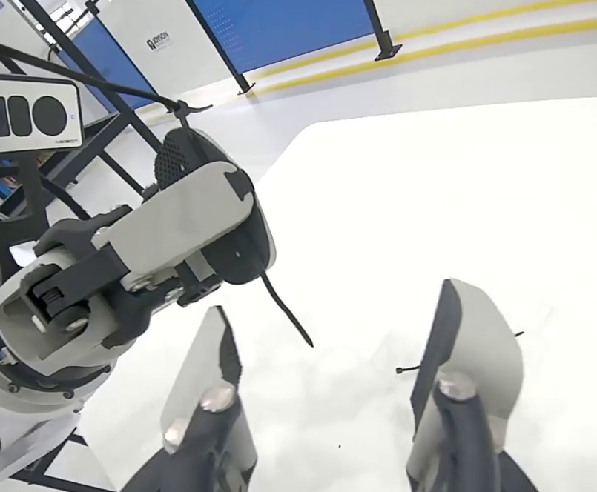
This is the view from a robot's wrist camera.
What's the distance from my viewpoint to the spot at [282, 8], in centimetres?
266.6 cm
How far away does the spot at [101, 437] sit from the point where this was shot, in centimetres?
40.4 cm
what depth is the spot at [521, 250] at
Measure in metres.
0.293 m
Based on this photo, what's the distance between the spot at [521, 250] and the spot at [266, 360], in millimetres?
264 mm
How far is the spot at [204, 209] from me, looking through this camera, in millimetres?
125 mm
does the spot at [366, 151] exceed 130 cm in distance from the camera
no
